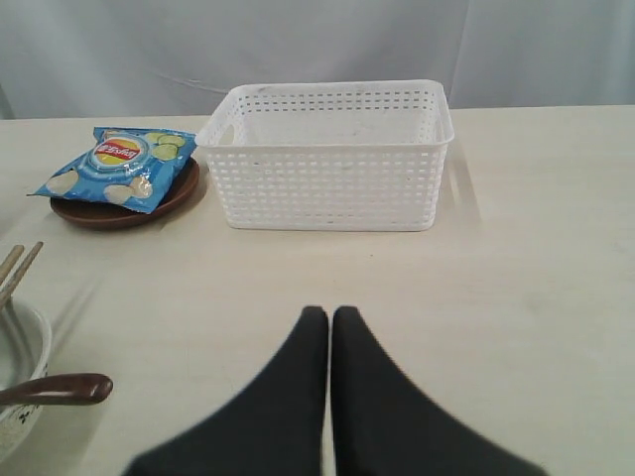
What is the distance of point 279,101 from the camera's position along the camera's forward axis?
0.537m

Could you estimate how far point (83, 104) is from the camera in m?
1.088

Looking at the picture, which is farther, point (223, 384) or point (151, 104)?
point (151, 104)

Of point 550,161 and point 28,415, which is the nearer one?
point 28,415

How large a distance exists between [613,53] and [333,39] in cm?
53.0

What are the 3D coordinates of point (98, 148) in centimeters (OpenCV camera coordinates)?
(-22.8, -7.4, 51.5)

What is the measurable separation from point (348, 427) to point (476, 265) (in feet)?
1.136

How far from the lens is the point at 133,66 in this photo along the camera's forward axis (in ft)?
3.431

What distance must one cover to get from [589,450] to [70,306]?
36.9cm

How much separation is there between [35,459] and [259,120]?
1.233 feet

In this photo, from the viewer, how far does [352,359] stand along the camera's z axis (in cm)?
9.1

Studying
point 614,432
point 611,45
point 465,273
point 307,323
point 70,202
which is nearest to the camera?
point 307,323

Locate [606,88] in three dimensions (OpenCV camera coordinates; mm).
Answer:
(568, -255, 967)

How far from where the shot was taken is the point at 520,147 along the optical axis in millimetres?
563

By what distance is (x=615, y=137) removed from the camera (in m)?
0.565

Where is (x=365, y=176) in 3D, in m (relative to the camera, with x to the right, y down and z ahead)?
(0.041, -0.036, 0.407)

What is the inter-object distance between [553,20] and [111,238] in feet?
2.856

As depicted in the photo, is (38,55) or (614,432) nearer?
(614,432)

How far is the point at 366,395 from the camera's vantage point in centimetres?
7.8

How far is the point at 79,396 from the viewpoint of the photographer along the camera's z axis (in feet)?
0.741

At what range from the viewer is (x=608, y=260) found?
0.393 metres

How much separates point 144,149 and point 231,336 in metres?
0.259

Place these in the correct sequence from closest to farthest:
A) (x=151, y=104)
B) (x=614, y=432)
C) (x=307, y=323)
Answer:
(x=307, y=323), (x=614, y=432), (x=151, y=104)
